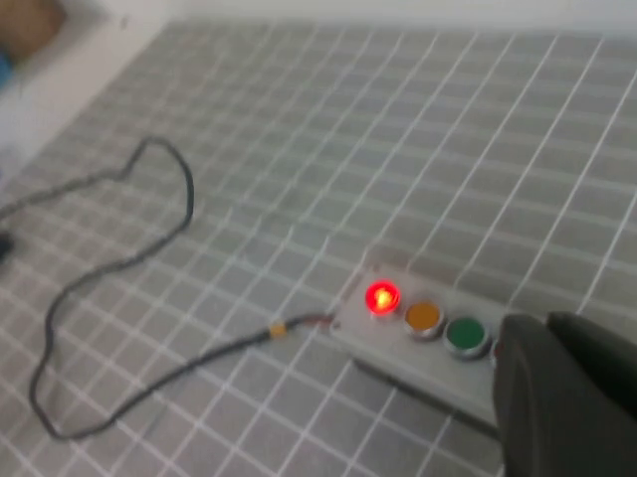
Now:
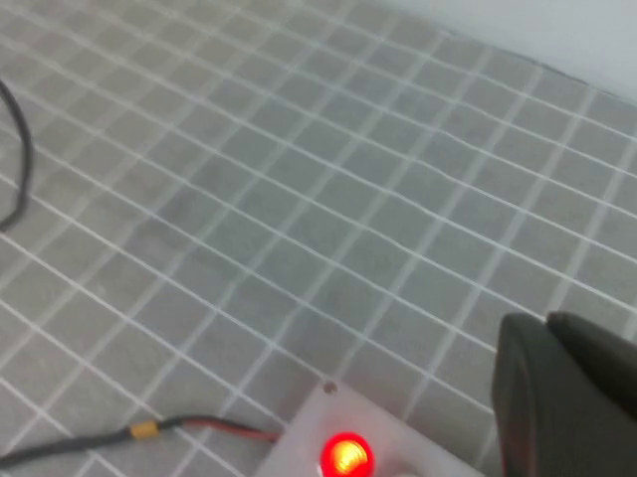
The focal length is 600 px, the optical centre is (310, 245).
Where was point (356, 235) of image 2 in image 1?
[412, 189]
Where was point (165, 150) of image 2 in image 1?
[279, 169]
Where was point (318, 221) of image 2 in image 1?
[384, 186]
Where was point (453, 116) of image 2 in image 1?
[482, 93]
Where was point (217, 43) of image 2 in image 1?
[308, 93]
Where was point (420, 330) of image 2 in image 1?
[460, 238]
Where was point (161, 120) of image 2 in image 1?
[275, 151]
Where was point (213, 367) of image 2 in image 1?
[318, 289]
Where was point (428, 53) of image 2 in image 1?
[462, 54]
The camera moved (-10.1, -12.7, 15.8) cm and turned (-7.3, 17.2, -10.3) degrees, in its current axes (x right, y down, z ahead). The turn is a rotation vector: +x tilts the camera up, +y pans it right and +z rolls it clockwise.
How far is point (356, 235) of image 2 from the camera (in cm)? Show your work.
Same point in image 1: (412, 189)
Lens distortion: small
Corrected for the turn = (412, 189) rotated by (7.3, -17.2, 10.3) degrees = (247, 114)
Disparity in y = 114 - 235 = -121 px
Pixels from centre = 114 - 245 = -131 px
Depth = (focal length * move down - pixels from centre * move ahead) / disparity = (600 * (-12.7) - (-131) * 15.8) / (-121) = (-7620 - (-2069.8)) / (-121) = -5550.2 / (-121) = 45.9 cm
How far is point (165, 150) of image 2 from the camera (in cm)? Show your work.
Same point in image 1: (279, 169)
Lens distortion: small
Corrected for the turn = (279, 169) rotated by (7.3, -17.2, 10.3) degrees = (110, 60)
Disparity in y = 60 - 150 = -90 px
Pixels from centre = 60 - 245 = -185 px
Depth = (focal length * move down - pixels from centre * move ahead) / disparity = (600 * (-12.7) - (-185) * 15.8) / (-90) = (-7620 - (-2923)) / (-90) = -4697 / (-90) = 52.2 cm
